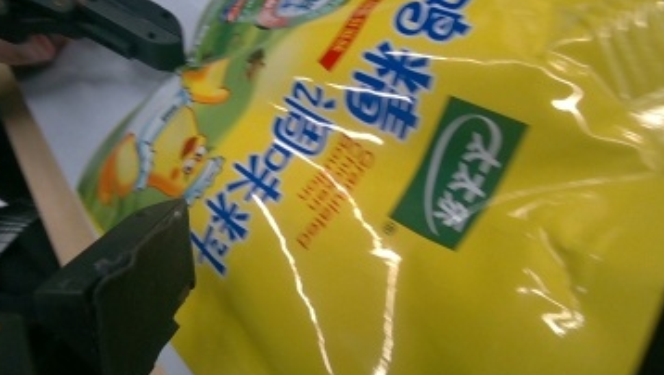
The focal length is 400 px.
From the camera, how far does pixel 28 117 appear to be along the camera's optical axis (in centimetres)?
22.9

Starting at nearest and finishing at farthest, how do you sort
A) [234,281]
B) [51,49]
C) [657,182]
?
1. [657,182]
2. [234,281]
3. [51,49]

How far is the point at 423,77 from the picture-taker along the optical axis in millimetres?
102

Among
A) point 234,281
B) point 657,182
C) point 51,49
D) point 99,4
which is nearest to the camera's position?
point 657,182

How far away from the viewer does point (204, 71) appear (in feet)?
0.466

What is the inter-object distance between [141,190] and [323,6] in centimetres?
8.6

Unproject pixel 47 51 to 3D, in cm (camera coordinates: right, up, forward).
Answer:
(-16.1, 7.7, 22.8)

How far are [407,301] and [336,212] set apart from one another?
2.8cm

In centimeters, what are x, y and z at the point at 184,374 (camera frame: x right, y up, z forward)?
(-4.7, -6.0, 12.9)

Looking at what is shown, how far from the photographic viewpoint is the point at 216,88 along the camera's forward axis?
13.5cm

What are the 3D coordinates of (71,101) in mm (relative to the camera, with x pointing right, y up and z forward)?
(-142, 47, 219)

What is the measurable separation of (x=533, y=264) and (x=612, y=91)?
4.3 centimetres

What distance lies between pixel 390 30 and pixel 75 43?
0.219 metres

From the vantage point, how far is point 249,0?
0.509 ft

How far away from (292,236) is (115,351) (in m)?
0.049

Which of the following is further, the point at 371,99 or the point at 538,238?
the point at 371,99

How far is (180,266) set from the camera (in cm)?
8.5

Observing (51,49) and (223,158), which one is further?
(51,49)

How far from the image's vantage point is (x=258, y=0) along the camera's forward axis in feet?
0.500

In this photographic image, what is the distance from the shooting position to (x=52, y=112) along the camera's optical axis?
0.221 meters

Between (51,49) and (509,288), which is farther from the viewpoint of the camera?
(51,49)

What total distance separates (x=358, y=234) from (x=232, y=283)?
0.121 ft

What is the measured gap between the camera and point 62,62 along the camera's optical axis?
23.9cm
